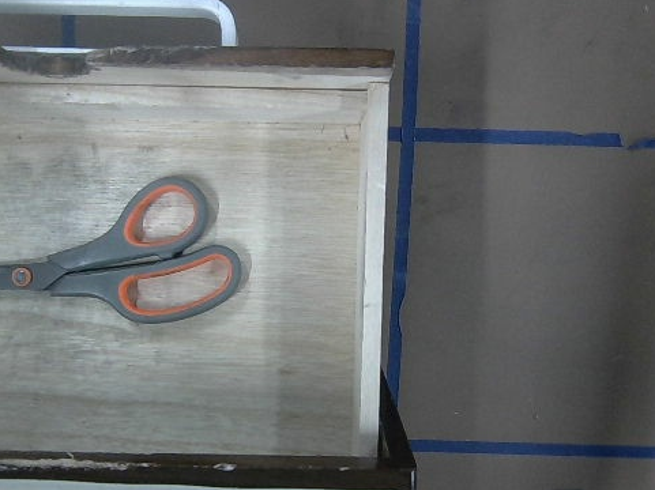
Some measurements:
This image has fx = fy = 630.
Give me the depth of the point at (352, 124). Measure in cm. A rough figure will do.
34
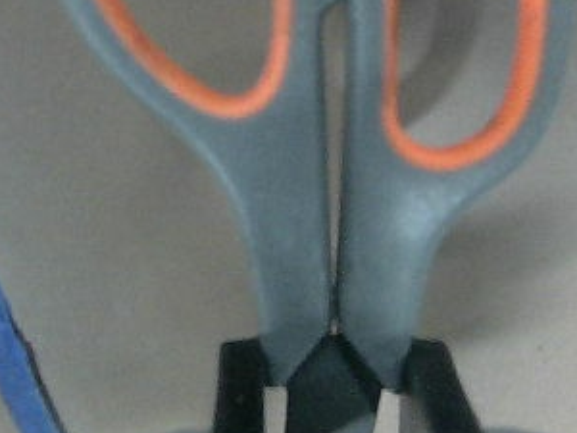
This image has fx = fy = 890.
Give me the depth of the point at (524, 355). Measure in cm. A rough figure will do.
19
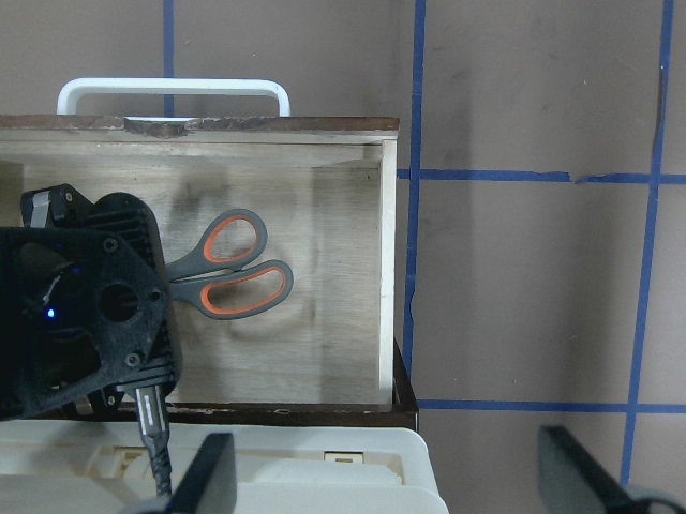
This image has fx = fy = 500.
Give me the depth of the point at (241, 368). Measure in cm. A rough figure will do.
39
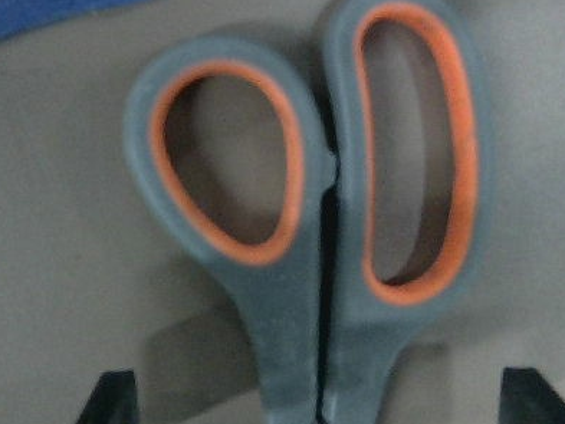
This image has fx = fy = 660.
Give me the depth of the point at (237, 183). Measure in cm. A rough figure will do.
15
